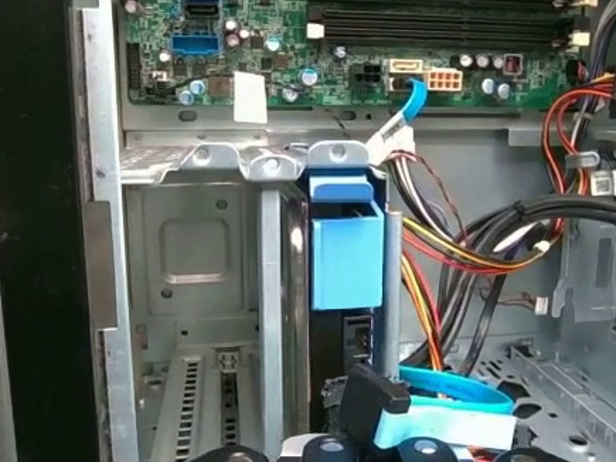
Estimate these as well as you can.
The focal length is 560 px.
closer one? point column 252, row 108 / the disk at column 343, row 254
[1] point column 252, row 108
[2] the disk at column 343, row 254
2
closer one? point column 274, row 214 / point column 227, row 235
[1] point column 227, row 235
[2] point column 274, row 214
2
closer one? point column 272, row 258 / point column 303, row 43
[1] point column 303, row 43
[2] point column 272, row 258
2
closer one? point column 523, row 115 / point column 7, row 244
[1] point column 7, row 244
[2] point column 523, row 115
1
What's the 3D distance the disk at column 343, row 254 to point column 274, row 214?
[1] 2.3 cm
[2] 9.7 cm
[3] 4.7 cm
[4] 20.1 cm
1
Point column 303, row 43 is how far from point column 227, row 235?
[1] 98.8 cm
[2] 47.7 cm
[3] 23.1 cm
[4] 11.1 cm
4
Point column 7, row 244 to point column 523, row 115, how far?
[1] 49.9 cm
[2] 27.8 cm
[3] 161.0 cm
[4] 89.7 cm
2
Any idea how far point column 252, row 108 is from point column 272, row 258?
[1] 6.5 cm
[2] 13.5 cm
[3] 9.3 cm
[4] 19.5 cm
3
